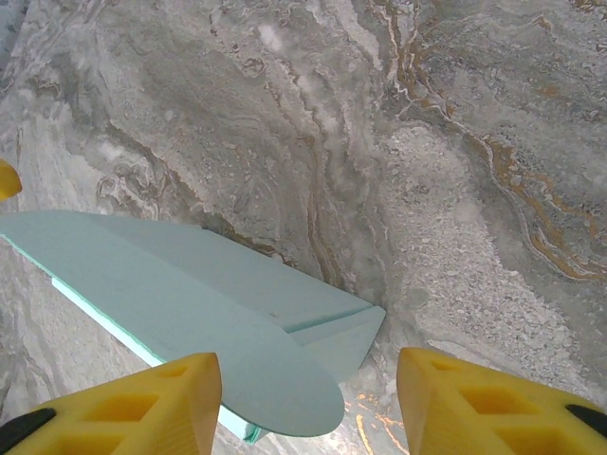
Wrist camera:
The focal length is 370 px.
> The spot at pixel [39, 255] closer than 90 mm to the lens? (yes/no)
No.
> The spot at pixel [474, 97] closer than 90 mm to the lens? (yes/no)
No.
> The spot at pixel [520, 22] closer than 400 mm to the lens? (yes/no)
Yes.
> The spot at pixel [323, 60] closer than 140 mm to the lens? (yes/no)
No.
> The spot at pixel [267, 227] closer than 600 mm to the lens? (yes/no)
Yes.
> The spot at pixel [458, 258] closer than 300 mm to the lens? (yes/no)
Yes.
